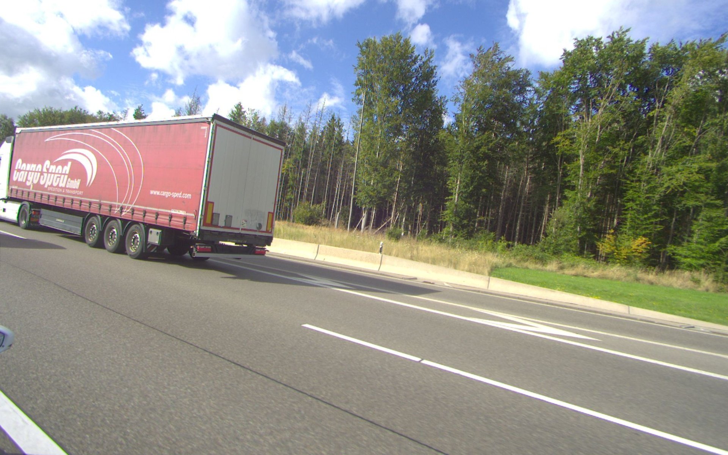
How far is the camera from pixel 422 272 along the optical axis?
1658 cm

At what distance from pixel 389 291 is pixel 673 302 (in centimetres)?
1452

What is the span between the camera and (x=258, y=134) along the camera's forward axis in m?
9.34

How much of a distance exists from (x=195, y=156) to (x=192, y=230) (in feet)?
6.05

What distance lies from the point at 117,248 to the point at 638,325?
1628cm

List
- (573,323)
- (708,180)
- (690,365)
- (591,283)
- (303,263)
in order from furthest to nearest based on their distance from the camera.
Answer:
1. (708,180)
2. (591,283)
3. (303,263)
4. (573,323)
5. (690,365)

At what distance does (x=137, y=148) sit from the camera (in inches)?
434

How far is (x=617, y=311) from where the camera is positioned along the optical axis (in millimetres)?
13429

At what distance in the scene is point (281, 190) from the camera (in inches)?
406

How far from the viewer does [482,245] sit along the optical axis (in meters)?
33.8

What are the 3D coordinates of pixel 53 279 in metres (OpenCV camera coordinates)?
(-5.75, 0.74, 6.89)

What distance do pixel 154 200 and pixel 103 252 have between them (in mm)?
3007

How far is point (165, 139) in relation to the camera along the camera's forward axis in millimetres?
10300

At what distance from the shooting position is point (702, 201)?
34614 millimetres

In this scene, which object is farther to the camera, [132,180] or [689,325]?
[689,325]

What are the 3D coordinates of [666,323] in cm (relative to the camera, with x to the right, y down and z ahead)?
(999, 275, 1242)

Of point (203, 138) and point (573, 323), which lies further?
point (573, 323)

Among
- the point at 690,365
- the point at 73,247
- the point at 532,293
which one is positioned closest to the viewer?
the point at 690,365

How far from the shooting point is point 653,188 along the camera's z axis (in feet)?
120

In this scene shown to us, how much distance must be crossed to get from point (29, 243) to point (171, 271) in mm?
5523

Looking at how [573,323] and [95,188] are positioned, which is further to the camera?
[95,188]

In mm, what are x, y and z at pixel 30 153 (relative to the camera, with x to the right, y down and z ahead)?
(-13507, -3268, 15102)

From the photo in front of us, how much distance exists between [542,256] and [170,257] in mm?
27766
